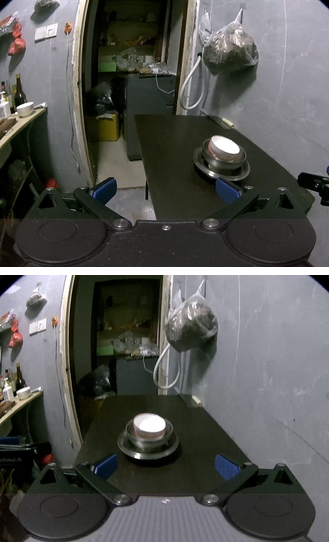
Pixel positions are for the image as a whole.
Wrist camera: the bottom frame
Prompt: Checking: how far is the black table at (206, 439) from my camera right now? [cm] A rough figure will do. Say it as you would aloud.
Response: Forty-seven centimetres.

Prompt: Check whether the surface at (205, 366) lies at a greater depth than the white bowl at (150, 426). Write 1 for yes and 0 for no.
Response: 1

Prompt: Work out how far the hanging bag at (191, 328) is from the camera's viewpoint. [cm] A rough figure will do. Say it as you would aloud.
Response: Fifty-two centimetres.

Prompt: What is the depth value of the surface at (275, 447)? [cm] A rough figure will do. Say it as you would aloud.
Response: Twenty-nine centimetres.

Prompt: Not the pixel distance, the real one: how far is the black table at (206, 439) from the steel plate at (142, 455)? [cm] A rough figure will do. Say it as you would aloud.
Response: Twenty-two centimetres.

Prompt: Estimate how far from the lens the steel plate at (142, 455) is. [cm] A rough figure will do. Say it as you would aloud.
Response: Thirty-four centimetres.

